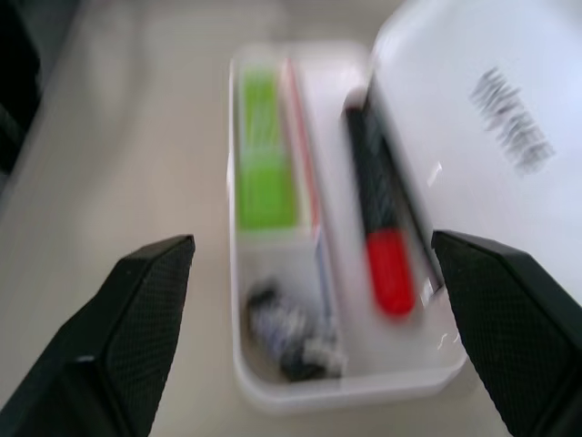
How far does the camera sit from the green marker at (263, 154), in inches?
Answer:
Approximately 8.1 inches.
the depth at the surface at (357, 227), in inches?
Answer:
Approximately 7.4 inches.
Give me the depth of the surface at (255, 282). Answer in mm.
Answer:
Approximately 171 millimetres.
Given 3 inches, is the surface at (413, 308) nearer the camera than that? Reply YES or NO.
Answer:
NO.
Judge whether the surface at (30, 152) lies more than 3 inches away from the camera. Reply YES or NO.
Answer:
YES.
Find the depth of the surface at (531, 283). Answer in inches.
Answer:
Approximately 2.6 inches.
